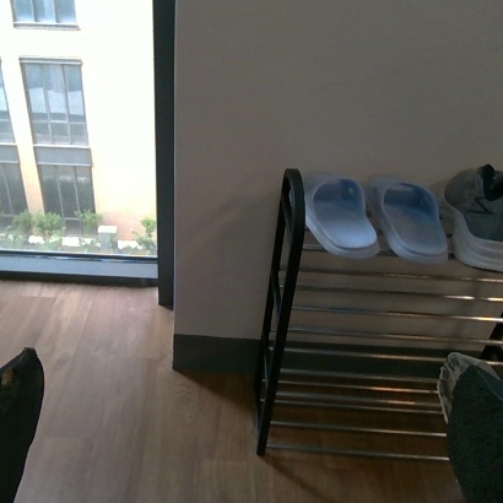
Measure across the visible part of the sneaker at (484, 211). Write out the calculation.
Actual size ≈ 14.1 cm
Edge pixels: (475, 267), (492, 168)
Size in pixels = sqrt((492 - 475)^2 + (267 - 168)^2) = 100 px
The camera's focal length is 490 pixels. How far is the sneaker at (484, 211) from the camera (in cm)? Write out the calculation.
Distance = focal length * actual size / size in pixels = 490 * 14.1 / 100 = 69.1 cm
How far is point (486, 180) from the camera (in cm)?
67.1
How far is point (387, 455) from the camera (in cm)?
86.9
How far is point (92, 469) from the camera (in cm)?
87.1
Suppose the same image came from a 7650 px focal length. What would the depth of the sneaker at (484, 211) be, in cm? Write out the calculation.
Distance = focal length * actual size / size in pixels = 7650 * 14.1 / 100 = 1078.7 cm
